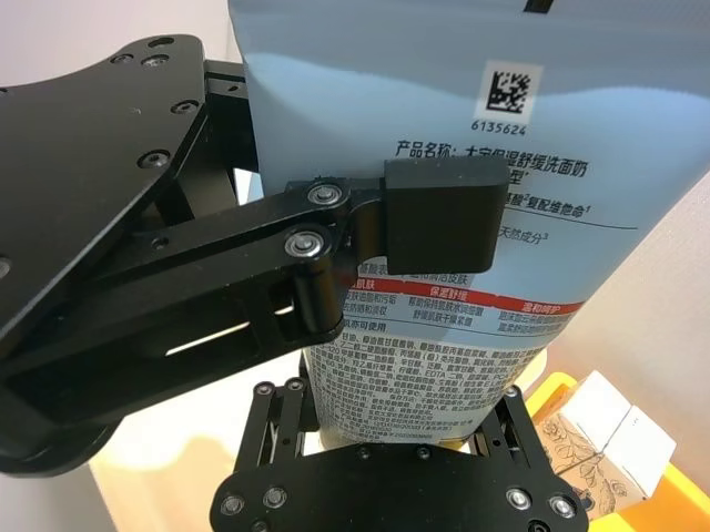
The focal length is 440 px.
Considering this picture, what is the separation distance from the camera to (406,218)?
0.06 meters

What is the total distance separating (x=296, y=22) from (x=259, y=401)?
11.9 cm

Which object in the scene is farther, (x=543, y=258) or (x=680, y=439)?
(x=680, y=439)

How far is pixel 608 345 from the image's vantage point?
0.36 meters

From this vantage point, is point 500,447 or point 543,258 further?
point 500,447

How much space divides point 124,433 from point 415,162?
1.139 ft

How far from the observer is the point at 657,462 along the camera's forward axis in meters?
0.29

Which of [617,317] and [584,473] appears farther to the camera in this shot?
[617,317]

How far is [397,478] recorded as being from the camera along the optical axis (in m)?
0.11

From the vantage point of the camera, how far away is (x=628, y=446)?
0.30m

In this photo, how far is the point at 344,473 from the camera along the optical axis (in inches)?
4.50

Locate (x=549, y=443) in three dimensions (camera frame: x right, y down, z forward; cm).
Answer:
(14.4, 13.3, 32.2)

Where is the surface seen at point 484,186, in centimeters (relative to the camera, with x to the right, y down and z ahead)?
(1.7, -1.1, 6.0)

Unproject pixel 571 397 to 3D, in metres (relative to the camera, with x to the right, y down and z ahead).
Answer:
(0.160, 0.098, 0.322)

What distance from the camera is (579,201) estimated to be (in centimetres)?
6.4

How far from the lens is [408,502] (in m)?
0.11

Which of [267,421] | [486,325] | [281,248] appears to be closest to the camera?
[281,248]

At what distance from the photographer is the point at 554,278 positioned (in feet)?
0.24

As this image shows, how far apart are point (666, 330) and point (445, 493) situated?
0.30 m

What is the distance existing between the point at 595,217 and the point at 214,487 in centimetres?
32.9

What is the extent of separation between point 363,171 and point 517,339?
0.156 ft

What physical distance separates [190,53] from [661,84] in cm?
8.6

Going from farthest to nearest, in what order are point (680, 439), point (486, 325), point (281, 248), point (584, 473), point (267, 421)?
point (680, 439)
point (584, 473)
point (267, 421)
point (486, 325)
point (281, 248)
